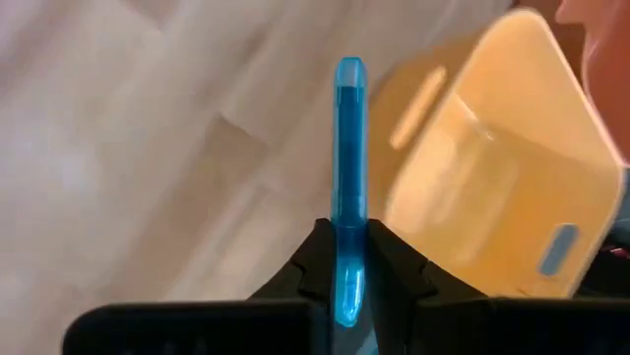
Say the depth of pixel 40,107. In cm, please. Number only.
Answer: 14.4
Please report the distance between the lens and pixel 202,226. In cm, please. Number only.
Answer: 18.9
Is pixel 572,183 at a shallower depth than pixel 39,106?
Answer: No
From where this photo was taken, how far away is pixel 537,65? In cm, please. Number only.
Answer: 18.5
